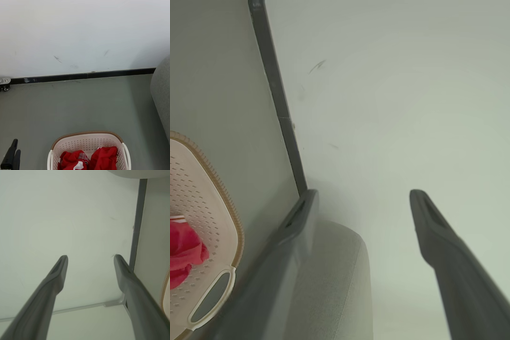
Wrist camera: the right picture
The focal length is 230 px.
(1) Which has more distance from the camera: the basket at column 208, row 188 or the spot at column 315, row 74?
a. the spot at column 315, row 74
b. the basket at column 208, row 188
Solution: a
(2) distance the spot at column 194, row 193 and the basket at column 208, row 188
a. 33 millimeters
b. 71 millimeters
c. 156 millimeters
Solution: a
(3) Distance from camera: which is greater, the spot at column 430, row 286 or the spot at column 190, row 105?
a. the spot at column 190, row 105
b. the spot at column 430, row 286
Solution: b
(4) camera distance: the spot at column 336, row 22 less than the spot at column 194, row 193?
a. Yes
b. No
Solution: b
